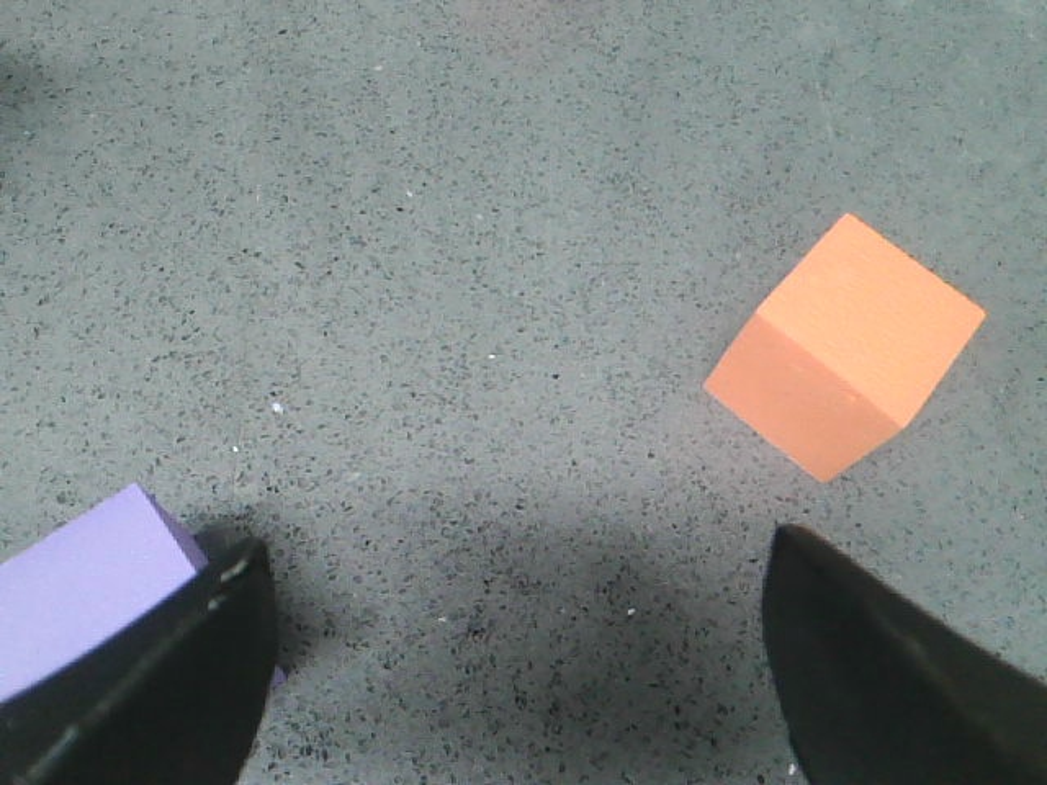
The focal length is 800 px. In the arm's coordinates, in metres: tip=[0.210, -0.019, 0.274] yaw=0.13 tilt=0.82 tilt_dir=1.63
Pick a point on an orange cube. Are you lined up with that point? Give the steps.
Orange cube: at (841, 355)
Where the gripper would land if lowered straight down: (501, 696)
Gap right in the image ~ 0.111 m
Gap up in the image ~ 0.099 m
Image right, in the arm's axes = (cos(yaw), sin(yaw)) = (cos(0.13), sin(0.13)) = (0.992, 0.130)
Image up, in the arm's axes = (-sin(yaw), cos(yaw)) = (-0.130, 0.992)
Move = gap right * image right + gap up * image up = 0.111 * (0.992, 0.130) + 0.099 * (-0.130, 0.992) = (0.097, 0.113) m
New position = tip + move = (0.210, -0.019) + (0.097, 0.113) = (0.307, 0.094) m
Distance to move = sqrt(0.097**2 + 0.113**2) = 0.149 m
Lined up (within 0.02 m)? 0.149 >= 0.02, so no
